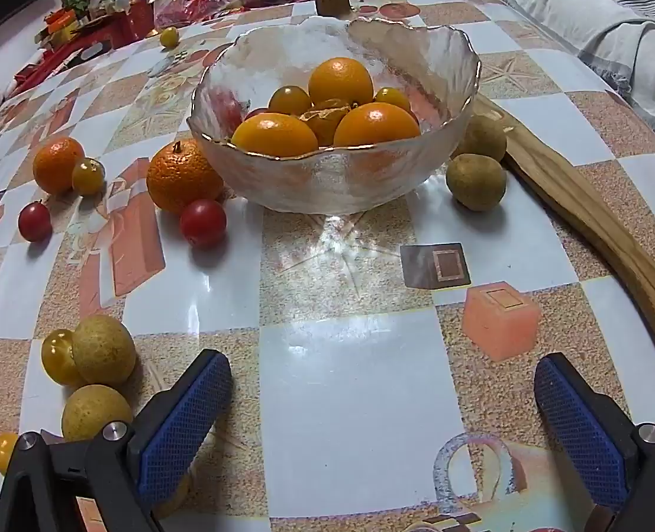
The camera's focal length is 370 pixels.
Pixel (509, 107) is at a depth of 19 centimetres.
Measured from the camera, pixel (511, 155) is 15 centimetres away.
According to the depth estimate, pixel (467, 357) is 11 centimetres from the camera.
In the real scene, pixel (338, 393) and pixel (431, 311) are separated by 4 centimetres, point to point.
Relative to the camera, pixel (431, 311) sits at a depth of 12 centimetres.
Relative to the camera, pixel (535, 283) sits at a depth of 12 centimetres.
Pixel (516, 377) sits 11 centimetres from the camera.
